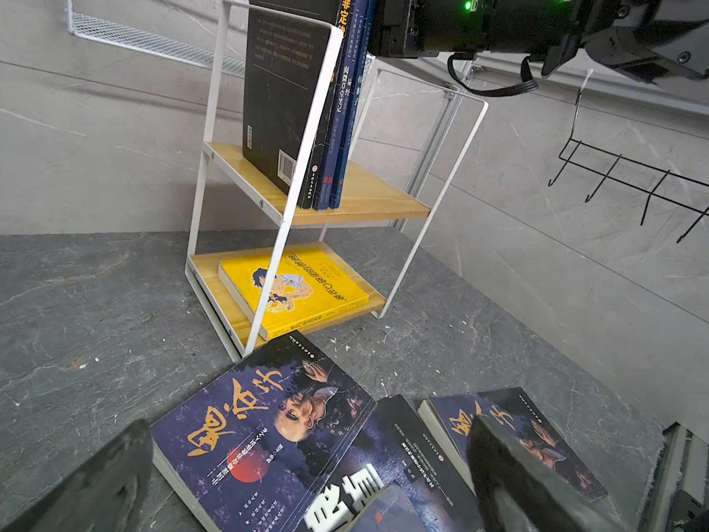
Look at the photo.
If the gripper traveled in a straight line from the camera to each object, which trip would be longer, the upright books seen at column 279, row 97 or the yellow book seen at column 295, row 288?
the yellow book
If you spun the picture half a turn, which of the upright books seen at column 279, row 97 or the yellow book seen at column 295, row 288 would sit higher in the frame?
the yellow book
